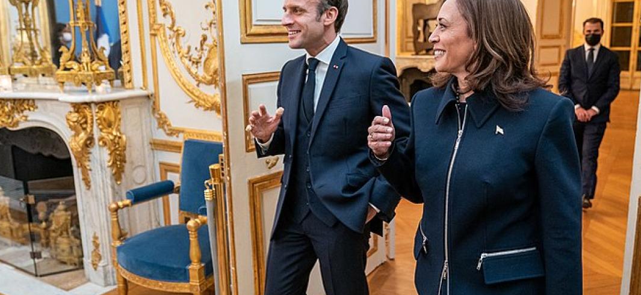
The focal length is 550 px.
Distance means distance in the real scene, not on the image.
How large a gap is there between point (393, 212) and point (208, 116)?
67.0 inches

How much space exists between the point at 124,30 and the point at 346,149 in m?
2.27

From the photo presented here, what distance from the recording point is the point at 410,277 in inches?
137

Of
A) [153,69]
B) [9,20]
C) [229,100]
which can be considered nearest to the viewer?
[229,100]

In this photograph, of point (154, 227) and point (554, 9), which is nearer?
point (154, 227)

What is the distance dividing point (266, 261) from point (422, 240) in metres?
1.11

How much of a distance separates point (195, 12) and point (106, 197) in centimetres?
132

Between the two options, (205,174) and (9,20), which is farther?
(9,20)

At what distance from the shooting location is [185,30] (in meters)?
3.34

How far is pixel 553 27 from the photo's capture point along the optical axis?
721 cm

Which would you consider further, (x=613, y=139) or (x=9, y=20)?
(x=613, y=139)

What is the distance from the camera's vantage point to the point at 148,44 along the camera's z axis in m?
3.58

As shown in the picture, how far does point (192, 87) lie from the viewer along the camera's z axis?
339 cm

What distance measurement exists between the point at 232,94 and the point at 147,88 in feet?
5.42

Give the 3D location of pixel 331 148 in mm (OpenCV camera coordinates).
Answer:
(42, 2, 1977)

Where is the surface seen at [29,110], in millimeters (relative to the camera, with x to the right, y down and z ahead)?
(-1942, -250, 3793)

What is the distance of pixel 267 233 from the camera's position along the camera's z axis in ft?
8.34

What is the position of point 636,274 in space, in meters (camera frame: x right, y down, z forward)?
(1.06, 0.43, 1.80)

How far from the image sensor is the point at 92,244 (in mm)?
3669

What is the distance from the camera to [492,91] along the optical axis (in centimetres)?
131

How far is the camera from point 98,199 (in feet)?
11.8

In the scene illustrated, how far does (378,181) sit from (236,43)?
790 millimetres

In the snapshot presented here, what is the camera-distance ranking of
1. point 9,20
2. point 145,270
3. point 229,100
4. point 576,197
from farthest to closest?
point 9,20, point 145,270, point 229,100, point 576,197
